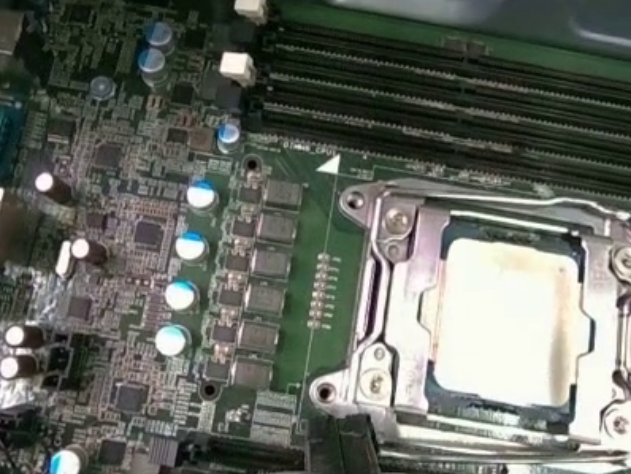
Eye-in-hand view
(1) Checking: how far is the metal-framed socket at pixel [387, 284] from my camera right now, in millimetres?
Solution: 183 millimetres
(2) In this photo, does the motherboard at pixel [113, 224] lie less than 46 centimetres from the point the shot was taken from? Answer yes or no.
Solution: yes
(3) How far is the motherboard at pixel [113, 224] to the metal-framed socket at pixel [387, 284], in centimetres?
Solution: 8.2 centimetres
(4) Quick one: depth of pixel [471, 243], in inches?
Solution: 7.2 inches
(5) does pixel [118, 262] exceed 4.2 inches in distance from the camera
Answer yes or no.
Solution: yes
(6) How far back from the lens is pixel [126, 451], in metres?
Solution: 0.174 metres
